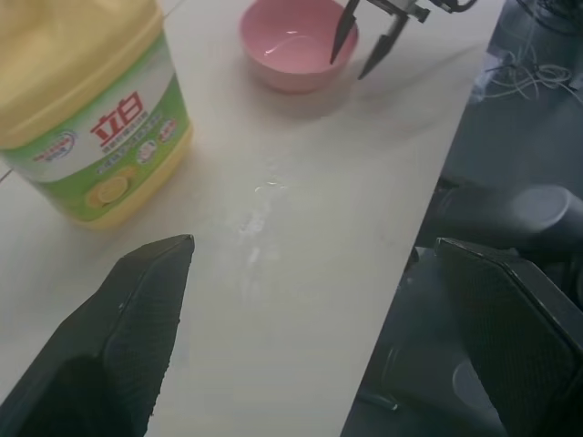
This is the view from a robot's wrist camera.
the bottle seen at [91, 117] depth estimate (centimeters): 24.4
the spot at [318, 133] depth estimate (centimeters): 40.8
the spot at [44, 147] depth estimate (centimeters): 23.5
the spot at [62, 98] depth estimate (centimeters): 21.7
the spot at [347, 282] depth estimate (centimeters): 34.5
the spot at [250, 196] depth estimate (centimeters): 37.6
